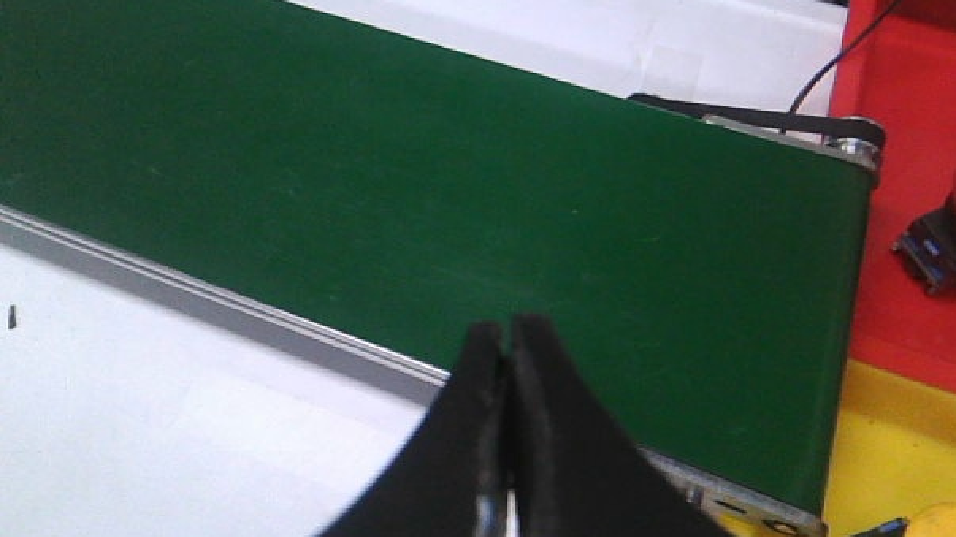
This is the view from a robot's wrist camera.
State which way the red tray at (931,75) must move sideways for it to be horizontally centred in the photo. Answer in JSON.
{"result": "left"}
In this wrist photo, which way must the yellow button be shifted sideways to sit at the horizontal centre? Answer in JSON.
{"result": "left"}
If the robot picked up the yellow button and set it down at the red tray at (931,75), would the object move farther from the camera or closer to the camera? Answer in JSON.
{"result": "farther"}
